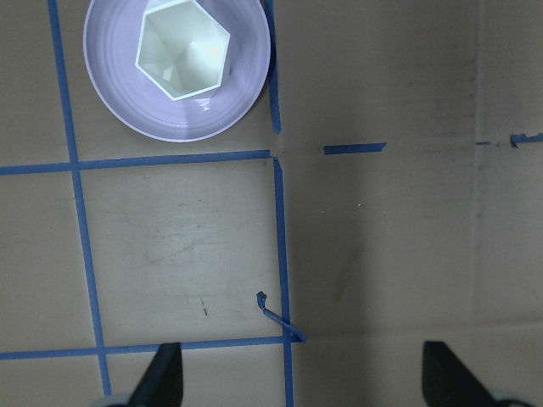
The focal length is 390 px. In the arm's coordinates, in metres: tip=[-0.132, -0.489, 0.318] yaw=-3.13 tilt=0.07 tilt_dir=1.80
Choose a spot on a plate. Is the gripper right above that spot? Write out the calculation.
Plate: at (132, 97)
Going straight down, the gripper lands at: (280, 206)
Gap right in the picture ≈ -0.168 m
Gap up in the picture ≈ 0.129 m
Picture right, in the arm's axes = (cos(yaw), sin(yaw)) = (cos(-3.13), sin(-3.13)) = (-1.000, -0.012)
Picture up, in the arm's axes = (-sin(yaw), cos(yaw)) = (0.012, -1.000)
Move = gap right · picture right + gap up · picture up = -0.168 · (-1.000, -0.012) + 0.129 · (0.012, -1.000) = (0.170, -0.127) m
New position = tip + move = (-0.132, -0.489) + (0.170, -0.127) = (0.038, -0.616) m
Distance to move = √(0.170² + (-0.127)²) = 0.212 m
Lined up (within 0.02 m)? 0.212 ≥ 0.02, so no
